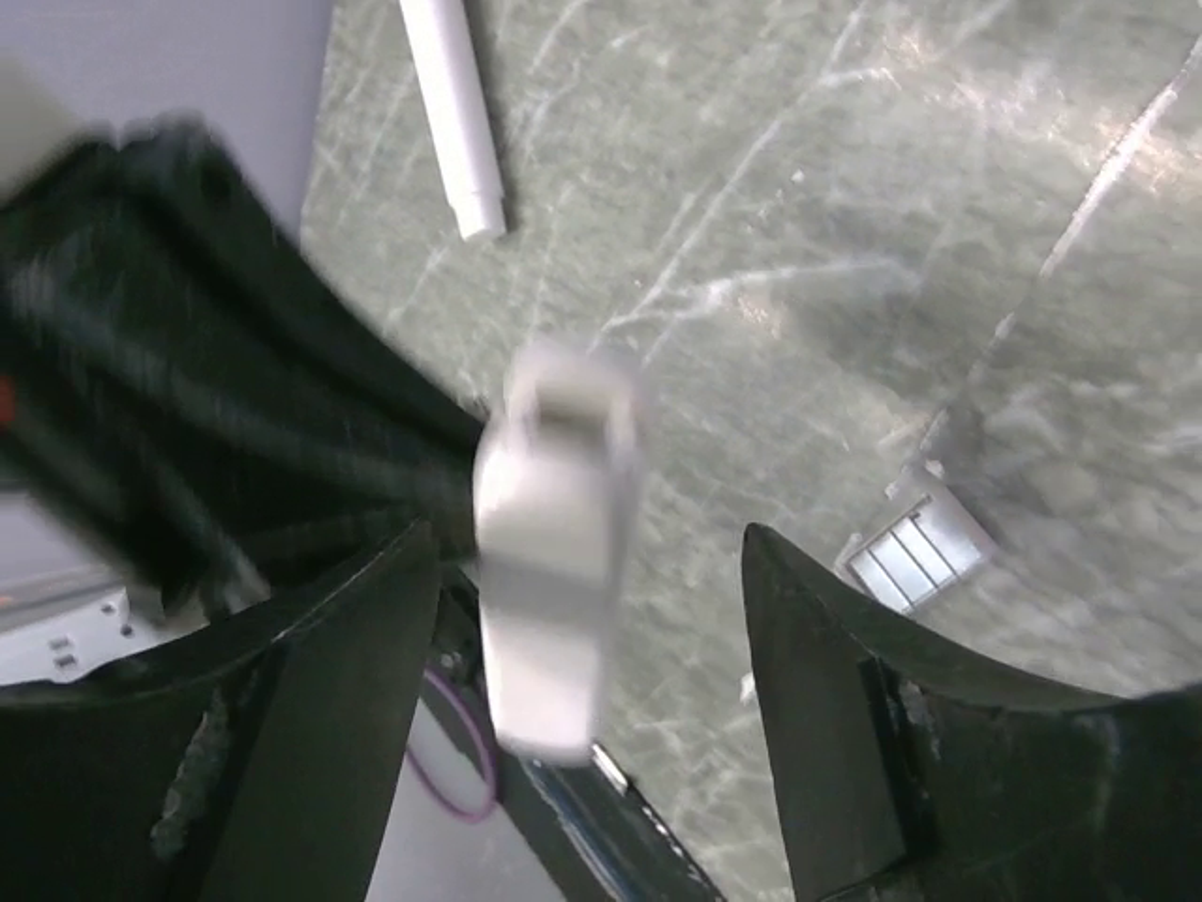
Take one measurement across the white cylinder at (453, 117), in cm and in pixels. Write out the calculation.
Physical span ≈ 3.2 cm
Endpoints: (428, 123), (484, 110)
Span in pixels = √((484 - 428)² + (123 - 110)²) = 57 px
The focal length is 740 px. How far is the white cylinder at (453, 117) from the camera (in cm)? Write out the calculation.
Depth = focal length · physical span / span in pixels = 740 · 3.2 / 57 = 41.5 cm
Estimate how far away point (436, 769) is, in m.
0.567
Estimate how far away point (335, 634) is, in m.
0.096
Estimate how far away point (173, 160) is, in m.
0.137
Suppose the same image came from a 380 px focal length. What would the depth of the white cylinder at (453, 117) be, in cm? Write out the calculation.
Depth = focal length · physical span / span in pixels = 380 · 3.2 / 57 = 21.3 cm
